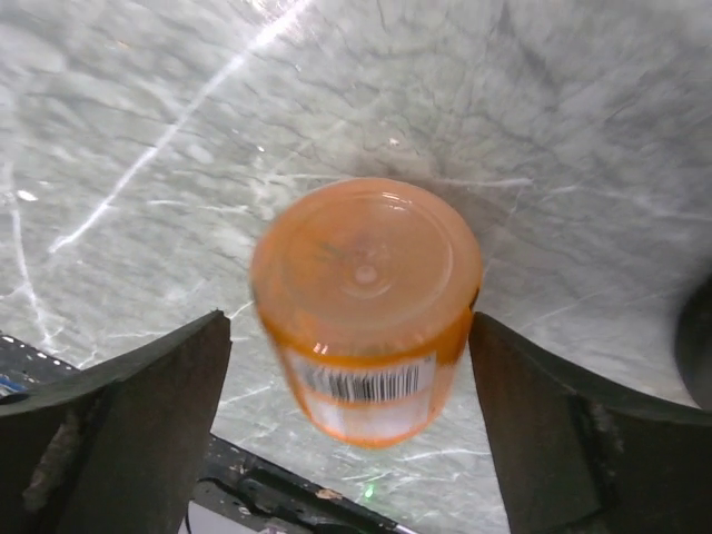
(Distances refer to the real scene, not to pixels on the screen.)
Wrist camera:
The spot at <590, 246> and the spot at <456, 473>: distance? approximately 0.176 m
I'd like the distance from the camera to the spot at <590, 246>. approximately 0.153 m
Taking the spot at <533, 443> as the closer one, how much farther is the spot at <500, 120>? approximately 0.045 m
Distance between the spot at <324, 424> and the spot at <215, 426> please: approximately 0.191 m
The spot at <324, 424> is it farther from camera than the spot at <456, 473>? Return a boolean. false
